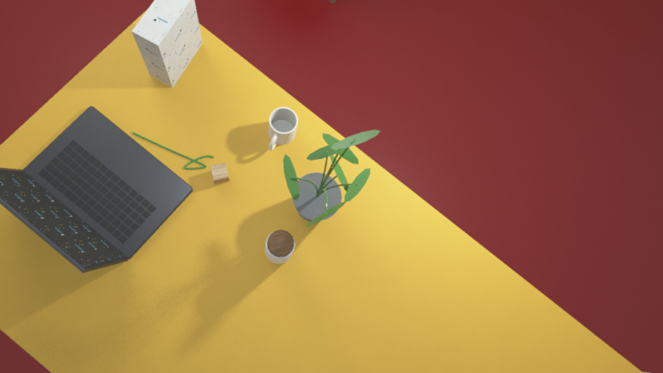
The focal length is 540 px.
- Guess how far the box at column 168, row 38 is from the lens. Give it in metres.
- around 1.21 meters
- I'm checking: the laptop at column 93, row 193 further than 2 meters from the camera? Reply YES or NO.
- NO
- Next, the distance between the laptop at column 93, row 193 and the mug at column 282, row 124. Give it in metres.
- around 0.48 meters
- Hey, which is nearer the camera, the point at column 582, row 294 or the mug at column 282, row 124?
- the mug at column 282, row 124
- Guess how far the point at column 116, row 29 is from the lens. Give it in metres.
- around 2.39 meters
- Say how far the point at column 207, row 17 is from the box at column 168, row 38. Give it in metres.
- around 1.35 meters
